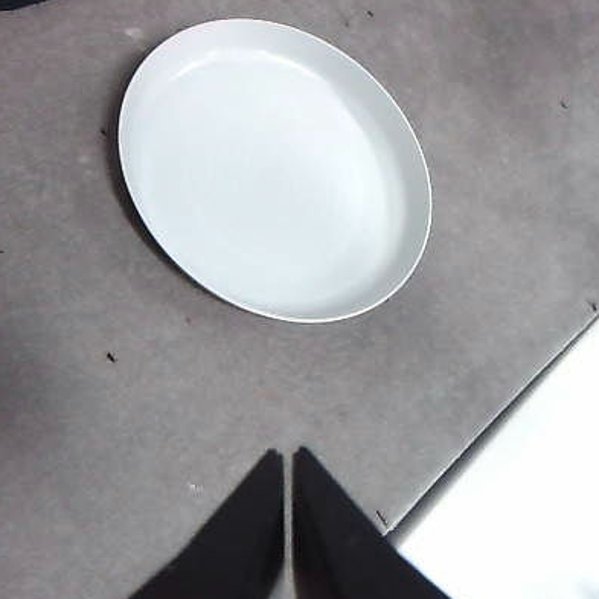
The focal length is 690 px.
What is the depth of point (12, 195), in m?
0.336
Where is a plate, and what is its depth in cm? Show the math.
Pixel: (273, 163)
Opposite edges: (147, 57), (403, 285)
Size in pixels = √((403 - 147)² + (285 - 57)²) = 343 px
True size ≈ 18.9 cm
Depth = focal length · true size / size in pixels = 690 · 18.9 / 343 = 38.0 cm
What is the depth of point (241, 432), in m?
0.343
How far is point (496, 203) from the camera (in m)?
0.465
